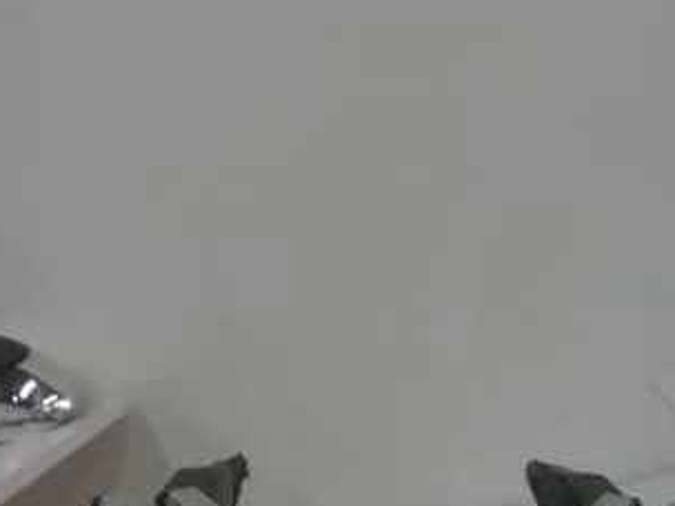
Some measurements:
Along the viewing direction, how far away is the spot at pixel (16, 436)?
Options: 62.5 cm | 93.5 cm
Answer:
62.5 cm
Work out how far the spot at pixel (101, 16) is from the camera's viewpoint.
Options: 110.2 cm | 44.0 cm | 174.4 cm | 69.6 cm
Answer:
69.6 cm
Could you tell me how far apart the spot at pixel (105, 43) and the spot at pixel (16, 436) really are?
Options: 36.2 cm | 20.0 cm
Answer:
36.2 cm
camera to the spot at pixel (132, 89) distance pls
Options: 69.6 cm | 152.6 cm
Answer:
69.6 cm
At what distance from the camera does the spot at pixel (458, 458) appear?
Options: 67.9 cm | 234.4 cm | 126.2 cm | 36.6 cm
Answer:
67.9 cm
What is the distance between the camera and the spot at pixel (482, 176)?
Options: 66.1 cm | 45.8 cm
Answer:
66.1 cm
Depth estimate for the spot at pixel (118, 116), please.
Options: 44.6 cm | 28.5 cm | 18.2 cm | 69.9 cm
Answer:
69.9 cm
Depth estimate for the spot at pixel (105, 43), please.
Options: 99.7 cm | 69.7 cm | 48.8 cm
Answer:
69.7 cm
